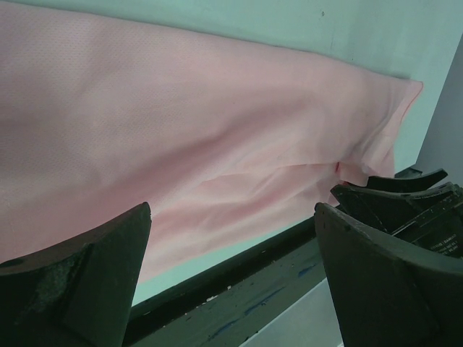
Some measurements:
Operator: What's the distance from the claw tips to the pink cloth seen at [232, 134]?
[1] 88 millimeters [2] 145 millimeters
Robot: 1
